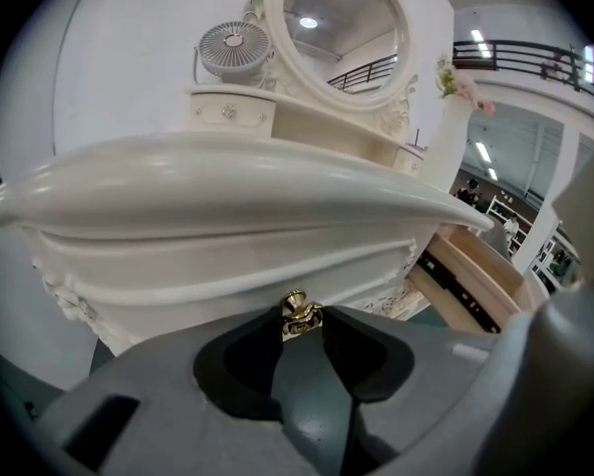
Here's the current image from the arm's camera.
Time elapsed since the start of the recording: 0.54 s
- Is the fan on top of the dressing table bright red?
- No, it is grey.
- Where along the depth axis is the small brass knob located at (294, 308), counting from the camera?
- Approximately 0.101 metres.
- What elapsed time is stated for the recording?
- 0.54 s
- What's the camera's distance to the point at (375, 246)?
- Approximately 0.113 metres.
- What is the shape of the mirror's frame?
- The mirror's frame is rounded, with an oval appearance.
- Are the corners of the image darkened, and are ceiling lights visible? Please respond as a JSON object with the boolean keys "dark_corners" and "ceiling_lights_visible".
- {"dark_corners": true, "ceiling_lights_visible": true}
